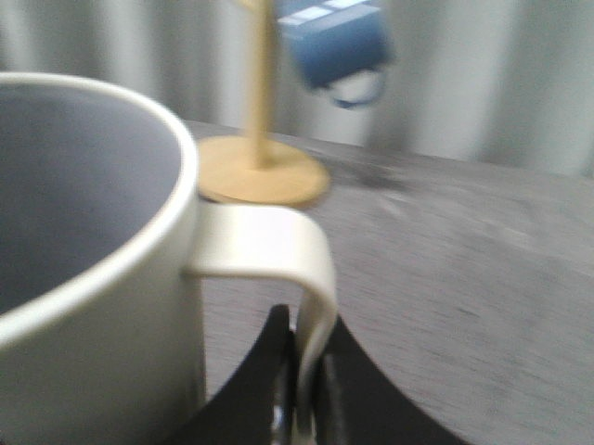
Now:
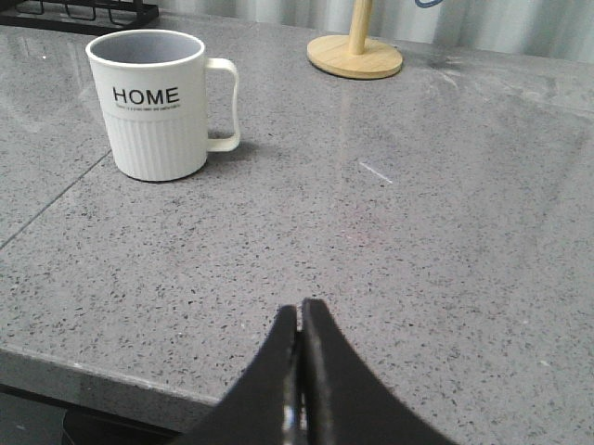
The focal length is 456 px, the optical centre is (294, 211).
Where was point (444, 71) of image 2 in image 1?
[383, 194]
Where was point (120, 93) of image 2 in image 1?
out of view
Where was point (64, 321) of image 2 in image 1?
out of view
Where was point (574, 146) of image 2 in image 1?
out of view
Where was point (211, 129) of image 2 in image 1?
out of view
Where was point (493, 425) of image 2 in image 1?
out of view
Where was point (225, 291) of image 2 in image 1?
out of view
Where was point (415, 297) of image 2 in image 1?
out of view
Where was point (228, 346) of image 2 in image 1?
out of view
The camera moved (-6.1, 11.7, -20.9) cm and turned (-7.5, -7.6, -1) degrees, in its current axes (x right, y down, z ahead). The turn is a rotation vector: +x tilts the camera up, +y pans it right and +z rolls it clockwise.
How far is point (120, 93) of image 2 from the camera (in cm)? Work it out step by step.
In image 1: out of view, so can't triangulate
Depth by eye ≈ 31.5 cm
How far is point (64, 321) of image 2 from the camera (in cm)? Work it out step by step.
In image 1: out of view, so can't triangulate
Depth by eye ≈ 25.3 cm
